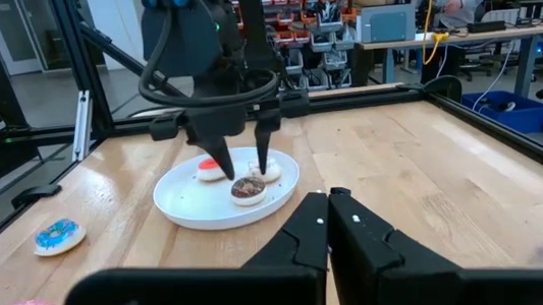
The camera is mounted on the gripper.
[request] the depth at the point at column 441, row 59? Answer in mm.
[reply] 2432 millimeters
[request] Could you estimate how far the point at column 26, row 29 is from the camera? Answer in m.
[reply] 4.597 meters
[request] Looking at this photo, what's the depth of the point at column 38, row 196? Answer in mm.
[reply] 515 millimeters
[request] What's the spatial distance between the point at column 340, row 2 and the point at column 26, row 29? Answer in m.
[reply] 4.513 meters
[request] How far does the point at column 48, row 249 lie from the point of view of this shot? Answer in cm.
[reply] 37.8 centimeters
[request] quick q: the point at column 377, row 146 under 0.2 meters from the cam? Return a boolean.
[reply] false
